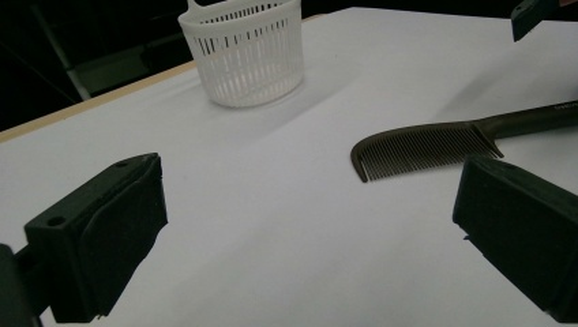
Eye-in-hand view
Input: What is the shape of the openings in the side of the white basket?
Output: Narrow, elongated slots
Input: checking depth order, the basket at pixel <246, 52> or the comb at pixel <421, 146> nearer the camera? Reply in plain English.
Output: Should be the comb.
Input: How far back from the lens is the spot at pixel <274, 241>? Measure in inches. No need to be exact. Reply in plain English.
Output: Estimated at 7in.
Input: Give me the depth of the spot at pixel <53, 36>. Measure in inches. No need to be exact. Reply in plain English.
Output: 50in or so.
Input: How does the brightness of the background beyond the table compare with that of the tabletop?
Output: The background is much darker than the tabletop.
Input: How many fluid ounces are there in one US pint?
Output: There are 16 US fluid ounces in one US pint.
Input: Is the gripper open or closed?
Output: The gripper is open, with a wide gap between its two jaws.
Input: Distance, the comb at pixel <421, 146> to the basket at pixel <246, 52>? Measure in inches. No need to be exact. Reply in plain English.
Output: It comes to 8in.
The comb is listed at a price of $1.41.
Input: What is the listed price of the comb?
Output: $1.41
